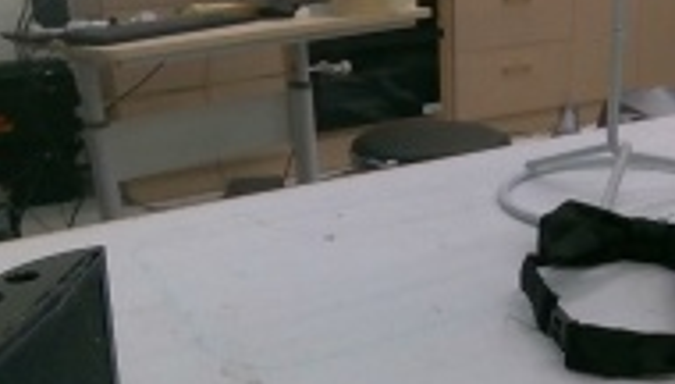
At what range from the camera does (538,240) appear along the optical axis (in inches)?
13.55

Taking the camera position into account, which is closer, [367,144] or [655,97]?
[367,144]

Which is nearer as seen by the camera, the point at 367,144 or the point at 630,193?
the point at 630,193

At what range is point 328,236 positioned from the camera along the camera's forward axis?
394 mm

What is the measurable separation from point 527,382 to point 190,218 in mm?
241

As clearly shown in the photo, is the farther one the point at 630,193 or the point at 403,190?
the point at 403,190

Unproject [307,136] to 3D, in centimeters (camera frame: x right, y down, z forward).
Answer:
(-8.3, -14.9, 217.0)

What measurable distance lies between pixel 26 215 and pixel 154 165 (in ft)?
3.003

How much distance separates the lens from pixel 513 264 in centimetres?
34.4

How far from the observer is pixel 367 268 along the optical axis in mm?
353

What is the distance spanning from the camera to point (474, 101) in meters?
3.059

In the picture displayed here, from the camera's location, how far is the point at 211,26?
1.653 m

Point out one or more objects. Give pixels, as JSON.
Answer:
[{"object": "black bow tie", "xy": [644, 275]}]

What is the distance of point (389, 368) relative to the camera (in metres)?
0.265

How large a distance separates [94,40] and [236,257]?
1214 mm

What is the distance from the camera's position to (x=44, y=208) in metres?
2.726

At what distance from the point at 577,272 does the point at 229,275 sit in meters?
0.155

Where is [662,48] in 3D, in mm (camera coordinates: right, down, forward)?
(1388, -609, 3313)
